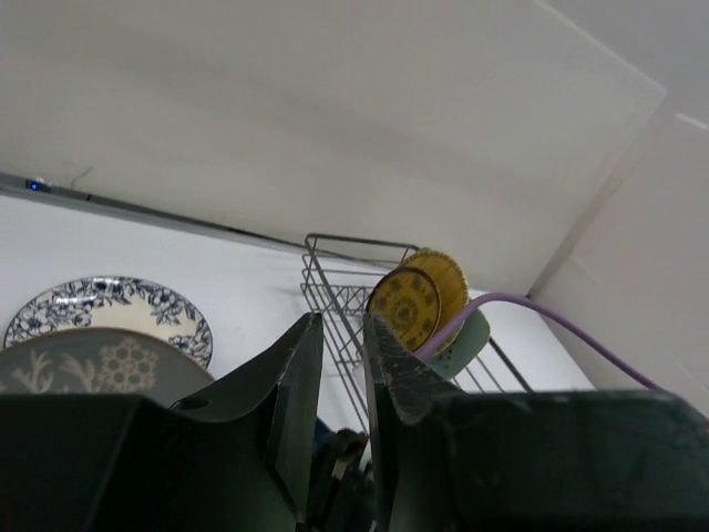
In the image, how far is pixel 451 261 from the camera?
676 millimetres

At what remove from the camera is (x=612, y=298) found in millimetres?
948

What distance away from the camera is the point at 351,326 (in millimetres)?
742

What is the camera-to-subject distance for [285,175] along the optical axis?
779mm

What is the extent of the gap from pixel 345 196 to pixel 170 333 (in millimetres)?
418

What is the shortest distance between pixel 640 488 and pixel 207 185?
79.5 cm

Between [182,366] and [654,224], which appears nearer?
[182,366]

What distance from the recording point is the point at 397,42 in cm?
68.6

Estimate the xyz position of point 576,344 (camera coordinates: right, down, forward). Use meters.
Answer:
(0.506, 0.166, 0.996)

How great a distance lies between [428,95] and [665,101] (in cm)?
53.6

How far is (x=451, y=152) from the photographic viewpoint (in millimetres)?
834

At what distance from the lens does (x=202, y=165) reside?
2.397ft

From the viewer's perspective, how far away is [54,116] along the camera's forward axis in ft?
2.069

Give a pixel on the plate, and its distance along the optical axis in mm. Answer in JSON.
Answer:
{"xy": [89, 360], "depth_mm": 296}

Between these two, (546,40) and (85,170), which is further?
(546,40)

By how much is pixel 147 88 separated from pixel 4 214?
271 mm

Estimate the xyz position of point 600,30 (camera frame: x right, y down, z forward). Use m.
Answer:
(0.431, -0.429, 0.761)

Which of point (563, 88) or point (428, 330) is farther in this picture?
point (563, 88)
